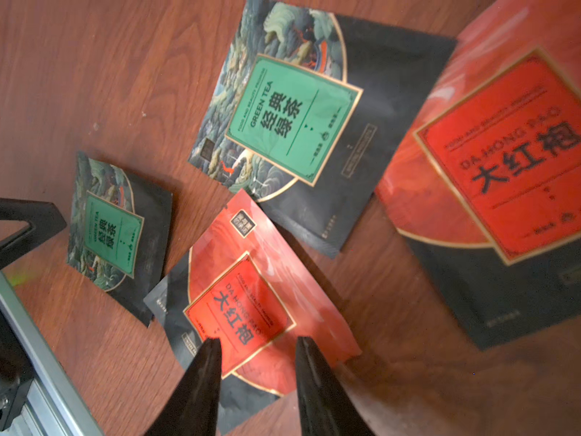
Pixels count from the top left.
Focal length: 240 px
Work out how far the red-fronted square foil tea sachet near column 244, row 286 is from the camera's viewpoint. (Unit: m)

0.116 meters from the camera.

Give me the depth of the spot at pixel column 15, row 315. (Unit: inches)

It's about 7.3 inches away.

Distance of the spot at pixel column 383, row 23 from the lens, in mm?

The spot at pixel column 383, row 23 sits about 95 millimeters away.

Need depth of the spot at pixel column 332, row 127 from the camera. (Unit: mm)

It's 102 millimeters away.

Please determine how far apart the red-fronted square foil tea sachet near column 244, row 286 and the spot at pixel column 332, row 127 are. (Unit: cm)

Approximately 7.7 centimeters.

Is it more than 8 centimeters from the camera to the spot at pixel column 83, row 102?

yes

